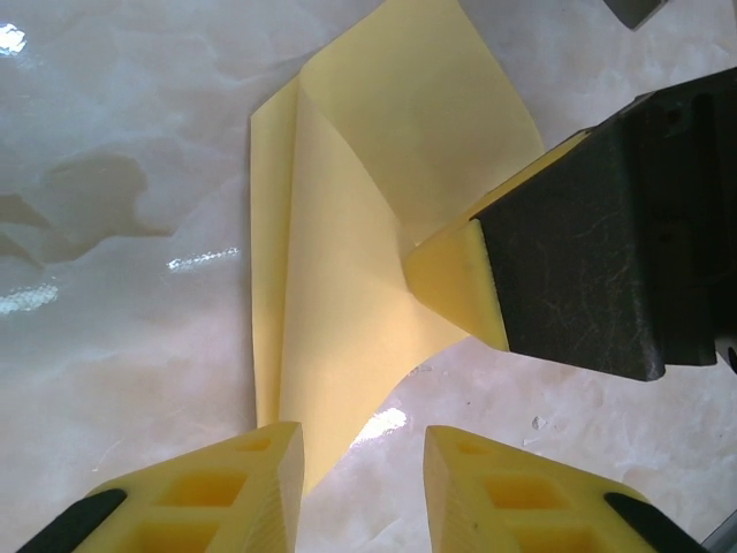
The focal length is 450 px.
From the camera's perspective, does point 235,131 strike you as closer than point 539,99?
Yes

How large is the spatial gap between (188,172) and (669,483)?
12.84 inches

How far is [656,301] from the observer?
0.309 ft

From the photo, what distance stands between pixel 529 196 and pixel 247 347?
0.100 meters

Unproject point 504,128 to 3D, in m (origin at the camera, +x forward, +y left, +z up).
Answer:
(0.198, -0.063, 0.067)

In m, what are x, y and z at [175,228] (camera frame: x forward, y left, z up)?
(0.138, 0.057, 0.016)

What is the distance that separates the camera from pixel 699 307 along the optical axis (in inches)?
3.57

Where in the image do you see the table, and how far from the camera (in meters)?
(104, 323), 0.131 meters

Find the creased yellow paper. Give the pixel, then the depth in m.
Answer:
[347, 232], 0.156 m

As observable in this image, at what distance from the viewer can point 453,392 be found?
7.60 inches

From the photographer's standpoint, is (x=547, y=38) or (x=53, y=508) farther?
(x=547, y=38)

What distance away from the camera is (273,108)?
0.149 metres

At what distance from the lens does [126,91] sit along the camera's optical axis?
0.425ft

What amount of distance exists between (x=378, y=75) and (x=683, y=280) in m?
0.123

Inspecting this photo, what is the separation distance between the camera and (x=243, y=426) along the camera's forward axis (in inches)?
5.97

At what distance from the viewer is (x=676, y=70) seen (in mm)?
258

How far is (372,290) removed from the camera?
6.30 inches

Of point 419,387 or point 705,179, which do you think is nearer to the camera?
point 705,179

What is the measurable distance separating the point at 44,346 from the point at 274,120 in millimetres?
96
